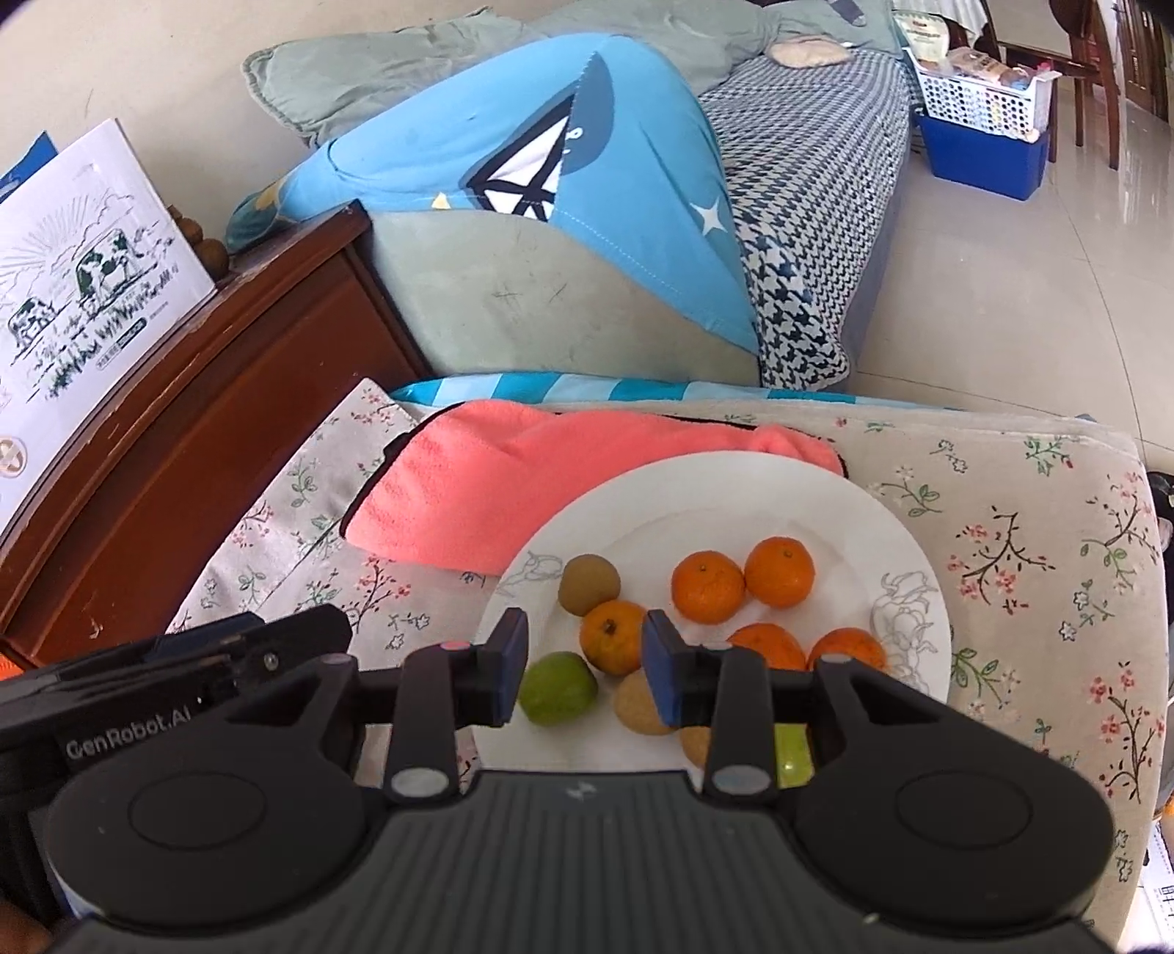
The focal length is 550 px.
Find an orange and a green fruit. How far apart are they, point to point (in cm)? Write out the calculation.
Orange: at (706, 581), depth ≈ 21.6 cm
Green fruit: at (560, 687), depth ≈ 20.4 cm
Offset in the image plane ≈ 7.1 cm
Depth offset = 21.6 − 20.4 = 1.2 cm
Total distance = √(offset in the image plane² + depth offset²) = √(7.1² + 1.2²) = 7.2 cm
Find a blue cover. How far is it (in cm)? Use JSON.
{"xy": [585, 133], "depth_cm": 25.8}
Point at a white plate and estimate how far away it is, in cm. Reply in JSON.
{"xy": [662, 511], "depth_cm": 27.1}
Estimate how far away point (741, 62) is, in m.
1.083
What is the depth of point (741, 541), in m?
0.249
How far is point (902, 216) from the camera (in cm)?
106.1
